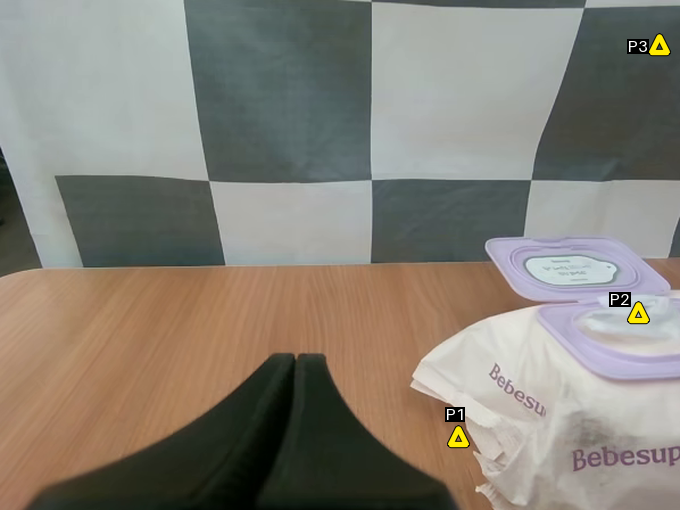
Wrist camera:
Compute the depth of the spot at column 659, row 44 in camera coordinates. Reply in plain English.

The spot at column 659, row 44 sits about 13.0 inches away.

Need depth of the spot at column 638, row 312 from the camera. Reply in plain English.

The depth is 9.7 inches.

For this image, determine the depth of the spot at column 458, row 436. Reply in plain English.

Close to 10.7 inches.

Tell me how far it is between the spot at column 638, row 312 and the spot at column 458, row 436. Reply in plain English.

That's roughly 5.0 inches.

